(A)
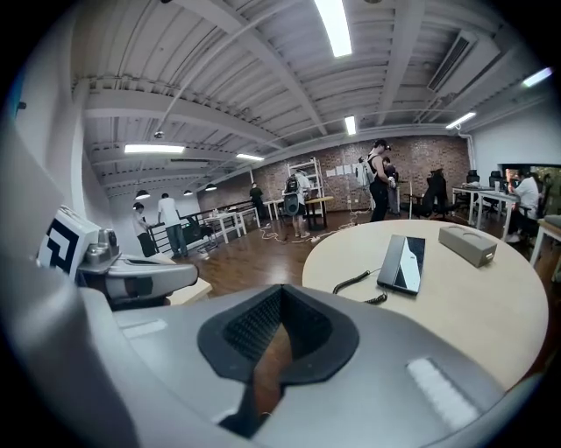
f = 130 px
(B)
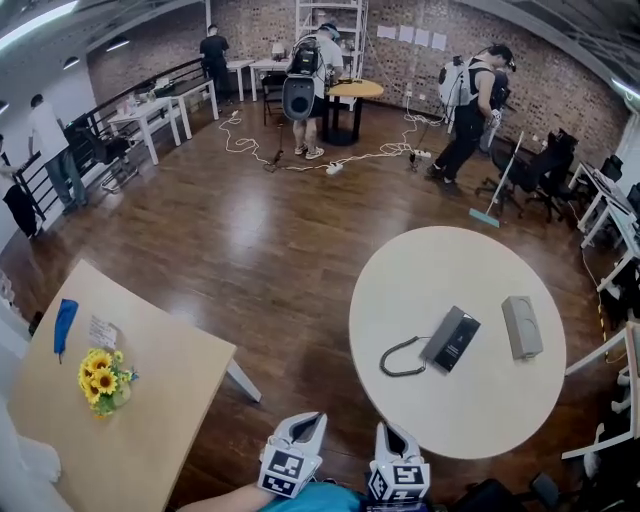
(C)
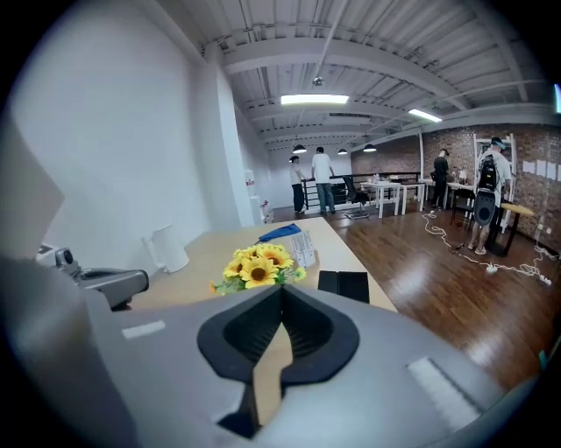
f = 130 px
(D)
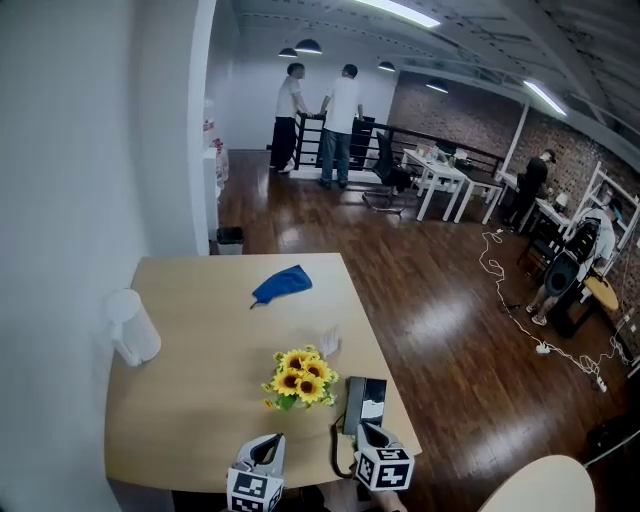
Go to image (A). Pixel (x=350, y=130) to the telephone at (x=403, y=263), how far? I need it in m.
3.74 metres
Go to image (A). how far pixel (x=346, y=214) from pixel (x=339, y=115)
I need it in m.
2.95 metres
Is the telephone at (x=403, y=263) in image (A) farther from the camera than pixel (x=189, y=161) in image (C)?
no
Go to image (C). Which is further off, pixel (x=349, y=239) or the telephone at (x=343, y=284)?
pixel (x=349, y=239)
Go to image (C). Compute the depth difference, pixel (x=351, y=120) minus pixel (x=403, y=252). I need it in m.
1.75 metres
